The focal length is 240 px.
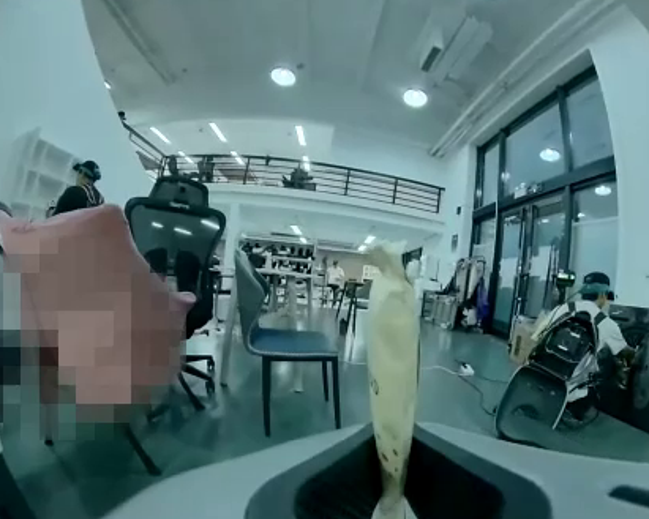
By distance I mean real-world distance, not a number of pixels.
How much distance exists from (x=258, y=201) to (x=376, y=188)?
2848mm

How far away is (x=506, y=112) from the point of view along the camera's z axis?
11.332 feet

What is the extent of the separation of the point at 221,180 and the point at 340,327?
520.3 centimetres

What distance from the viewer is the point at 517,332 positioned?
2.12 metres

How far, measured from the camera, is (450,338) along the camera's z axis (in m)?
3.15

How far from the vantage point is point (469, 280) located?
400.3 centimetres

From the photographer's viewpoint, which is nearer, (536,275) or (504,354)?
(504,354)

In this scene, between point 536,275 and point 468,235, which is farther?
point 468,235

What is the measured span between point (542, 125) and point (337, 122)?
4.66 metres

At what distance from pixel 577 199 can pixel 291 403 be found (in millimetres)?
4147

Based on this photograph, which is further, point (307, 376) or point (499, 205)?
point (499, 205)

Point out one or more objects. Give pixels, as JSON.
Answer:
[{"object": "thin pale-green toothbrush", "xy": [393, 368]}]

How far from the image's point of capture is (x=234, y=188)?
18.962ft

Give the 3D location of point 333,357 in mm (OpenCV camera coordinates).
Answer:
(29, 422, 981)

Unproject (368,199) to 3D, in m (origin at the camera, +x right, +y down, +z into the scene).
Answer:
(1.017, -1.462, 5.717)

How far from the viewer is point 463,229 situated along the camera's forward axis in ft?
15.34

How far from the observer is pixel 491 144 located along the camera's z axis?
4349 millimetres

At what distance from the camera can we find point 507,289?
3.31m
